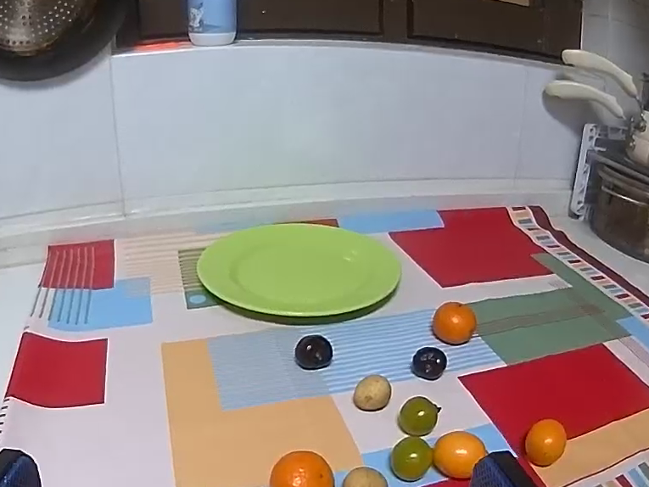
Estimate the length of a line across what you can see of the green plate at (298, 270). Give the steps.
Real span ≈ 21.8 cm
Opposite edges: (197, 272), (401, 272)
Apparent span = 401 − 197 = 204 px
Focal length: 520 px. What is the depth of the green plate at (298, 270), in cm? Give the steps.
Depth = focal length × real span / apparent span = 520 × 21.8 / 204 = 55.6 cm
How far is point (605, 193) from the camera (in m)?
0.65
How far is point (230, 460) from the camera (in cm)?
34.5
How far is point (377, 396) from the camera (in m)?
0.37
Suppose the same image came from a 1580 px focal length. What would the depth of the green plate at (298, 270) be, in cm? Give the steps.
Depth = focal length × real span / apparent span = 1580 × 21.8 / 204 = 168.8 cm
